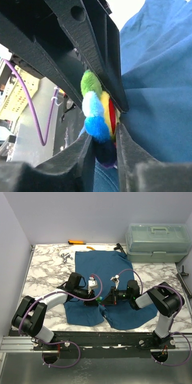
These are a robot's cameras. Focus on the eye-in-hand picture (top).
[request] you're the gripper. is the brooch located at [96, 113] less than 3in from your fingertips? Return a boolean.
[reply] true
